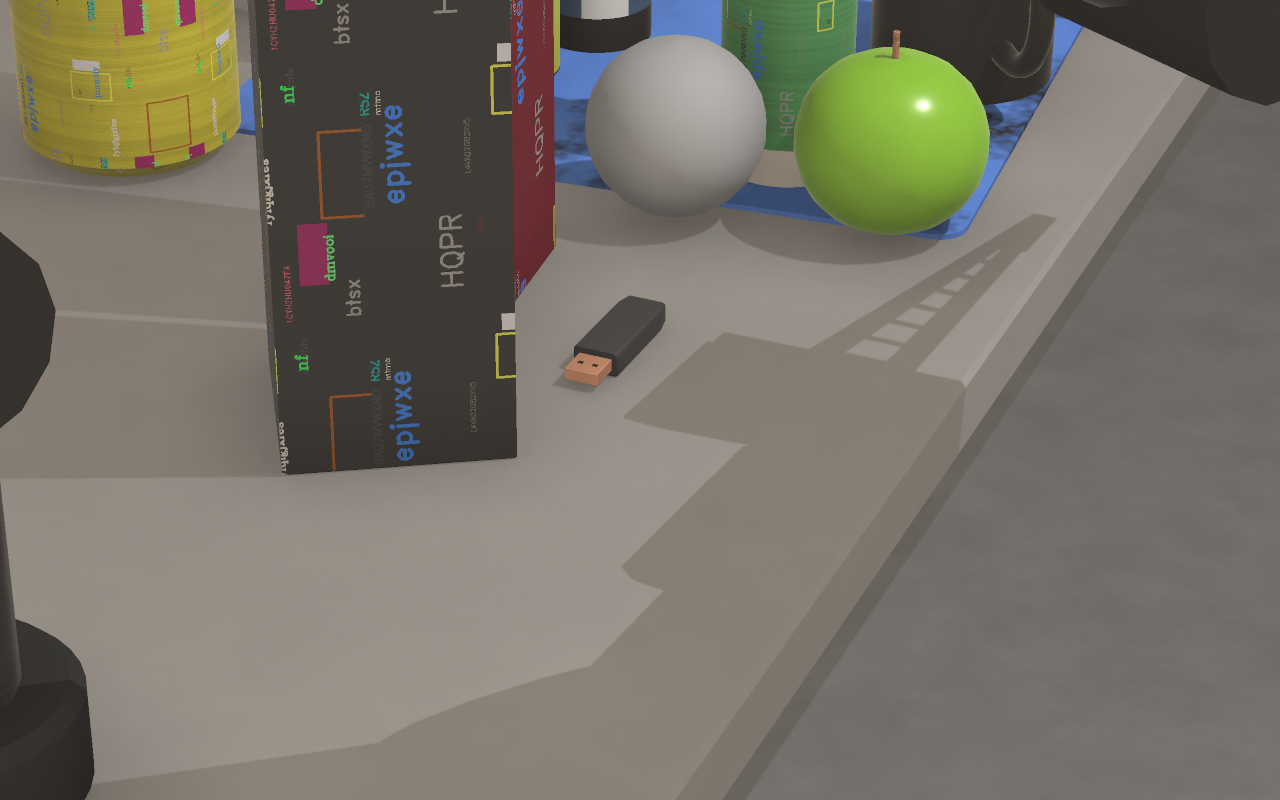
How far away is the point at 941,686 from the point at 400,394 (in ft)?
4.132

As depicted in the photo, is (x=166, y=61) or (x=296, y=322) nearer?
(x=296, y=322)

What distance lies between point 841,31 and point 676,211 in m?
0.094

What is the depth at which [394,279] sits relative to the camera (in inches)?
38.10

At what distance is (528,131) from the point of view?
3.563ft

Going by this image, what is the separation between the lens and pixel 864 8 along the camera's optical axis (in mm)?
1337

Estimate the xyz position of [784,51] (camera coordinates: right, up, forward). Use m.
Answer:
(0.053, 0.129, 1.153)

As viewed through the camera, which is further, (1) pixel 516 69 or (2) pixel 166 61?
(2) pixel 166 61

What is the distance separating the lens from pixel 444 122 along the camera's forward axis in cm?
94.5

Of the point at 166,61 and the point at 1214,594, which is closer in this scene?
the point at 166,61

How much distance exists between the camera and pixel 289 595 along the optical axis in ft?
3.067

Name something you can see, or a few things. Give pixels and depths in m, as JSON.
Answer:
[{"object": "USB stick", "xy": [616, 340], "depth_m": 1.058}]

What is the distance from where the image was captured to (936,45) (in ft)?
4.063

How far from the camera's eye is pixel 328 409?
98.6 centimetres

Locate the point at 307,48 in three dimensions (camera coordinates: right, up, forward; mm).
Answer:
(-99, 104, 926)

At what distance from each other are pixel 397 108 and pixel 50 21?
0.263 m

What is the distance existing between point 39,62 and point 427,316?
10.50 inches

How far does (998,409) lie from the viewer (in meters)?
2.544
